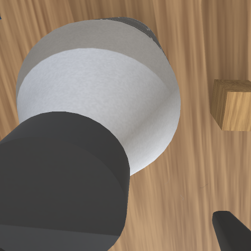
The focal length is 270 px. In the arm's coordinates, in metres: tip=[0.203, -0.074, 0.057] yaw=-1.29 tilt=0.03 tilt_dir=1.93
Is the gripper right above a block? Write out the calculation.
Block: pixel (238, 105)
Where the gripper would land: (140, 103)
Offset right in the picture ≈ 0.073 m
Offset up in the picture ≈ 0.012 m
Picture right, in the arm's axes = (cos(yaw), sin(yaw)) = (cos(-1.29), sin(-1.29)) = (0.277, -0.961)
Picture up, in the arm's axes = (-sin(yaw), cos(yaw)) = (0.961, 0.277)
Move = offset right × picture right + offset up × picture up = 0.073 × (0.277, -0.961) + 0.012 × (0.961, 0.277) = (0.032, -0.067) m
Target = tip + move = (0.203, -0.074) + (0.032, -0.067) = (0.235, -0.141) m
Distance to move = √(0.032² + (-0.067)²) = 0.074 m
Lined up (within 0.02 m)? 0.074 ≥ 0.02, so no
